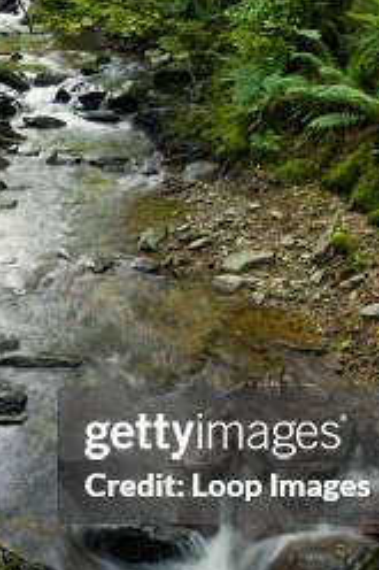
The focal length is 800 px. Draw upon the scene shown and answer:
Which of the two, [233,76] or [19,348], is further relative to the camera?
[233,76]

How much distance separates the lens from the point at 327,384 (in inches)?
247

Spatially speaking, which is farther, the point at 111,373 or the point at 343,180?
the point at 343,180

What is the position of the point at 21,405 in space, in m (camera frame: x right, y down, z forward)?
(-1.28, 0.91, 6.12)

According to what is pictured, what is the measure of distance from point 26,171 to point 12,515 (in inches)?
242

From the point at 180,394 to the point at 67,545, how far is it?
161cm

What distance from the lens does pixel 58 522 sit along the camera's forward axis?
5.22 m

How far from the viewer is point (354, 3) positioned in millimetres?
9675

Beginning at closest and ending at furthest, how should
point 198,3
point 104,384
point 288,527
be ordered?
point 288,527, point 104,384, point 198,3

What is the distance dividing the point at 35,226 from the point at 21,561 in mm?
5548

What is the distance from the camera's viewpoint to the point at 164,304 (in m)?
7.41

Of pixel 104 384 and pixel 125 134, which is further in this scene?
pixel 125 134

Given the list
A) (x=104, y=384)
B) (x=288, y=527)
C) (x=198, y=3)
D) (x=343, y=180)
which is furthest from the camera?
(x=198, y=3)

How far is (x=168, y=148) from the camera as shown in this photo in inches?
429

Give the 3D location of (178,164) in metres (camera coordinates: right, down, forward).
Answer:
(-0.16, -1.62, 10.54)

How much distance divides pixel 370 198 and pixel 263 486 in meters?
3.58

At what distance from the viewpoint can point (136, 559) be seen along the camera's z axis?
16.7ft

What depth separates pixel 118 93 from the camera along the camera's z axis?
12.7m

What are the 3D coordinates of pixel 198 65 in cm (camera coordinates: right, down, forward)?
(14, -331, 1181)

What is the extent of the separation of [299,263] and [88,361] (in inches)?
91.6

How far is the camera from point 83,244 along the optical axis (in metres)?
8.63

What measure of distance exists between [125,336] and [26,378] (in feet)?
3.19

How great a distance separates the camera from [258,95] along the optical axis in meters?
9.89
